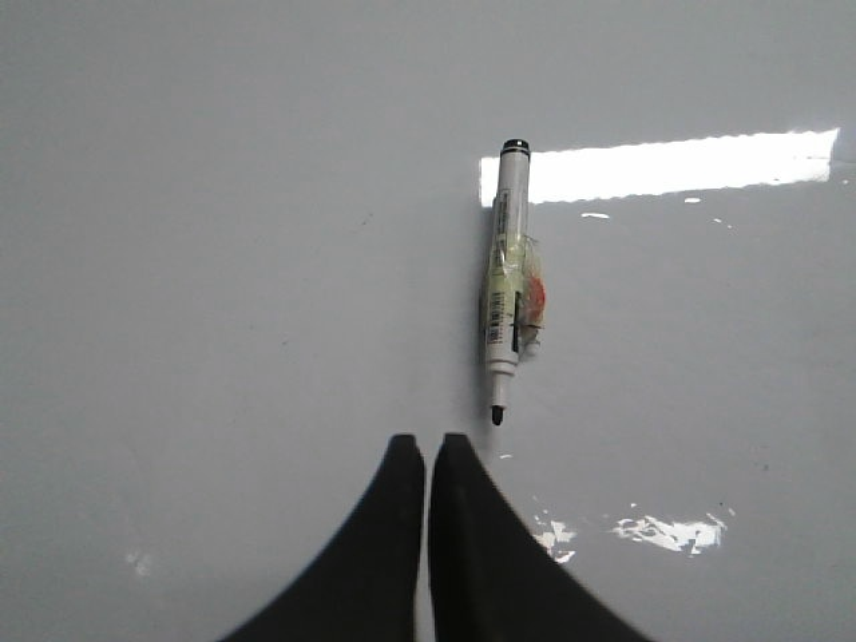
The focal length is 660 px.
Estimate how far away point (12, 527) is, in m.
0.277
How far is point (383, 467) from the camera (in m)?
0.097
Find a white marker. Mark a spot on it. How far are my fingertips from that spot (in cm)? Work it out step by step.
Where the fingertips would meet: pixel (426, 481), depth ~ 11.6 cm
White marker: pixel (503, 288), depth ~ 29.2 cm
Forward = object depth - fingertip depth = 29.2 - 11.6 = 17.6 cm
Right of the fingertips ~ 3.4 cm
Down from the fingertips ~ -3.6 cm
Distance = sqrt(forward**2 + right**2 + down**2) = sqrt(17.6**2 + 3.4**2 + (-3.6)**2) = 18.3 cm
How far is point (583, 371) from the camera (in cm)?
30.2
